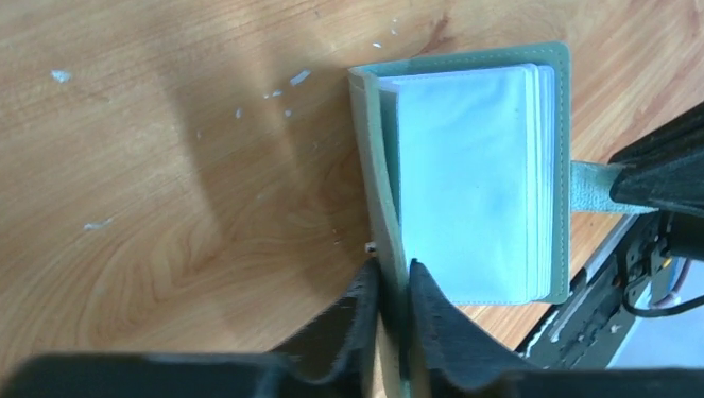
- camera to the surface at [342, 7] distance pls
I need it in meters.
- 0.173 meters or so.
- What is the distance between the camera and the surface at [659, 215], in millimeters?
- Depth: 402 millimeters.
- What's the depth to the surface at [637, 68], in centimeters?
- I'd say 34.0 centimeters.
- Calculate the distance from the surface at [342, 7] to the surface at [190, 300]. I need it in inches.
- Somewhere around 4.6 inches.
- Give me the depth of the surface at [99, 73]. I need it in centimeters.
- The surface at [99, 73] sits about 13.0 centimeters away.
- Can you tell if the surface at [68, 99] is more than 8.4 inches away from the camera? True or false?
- false
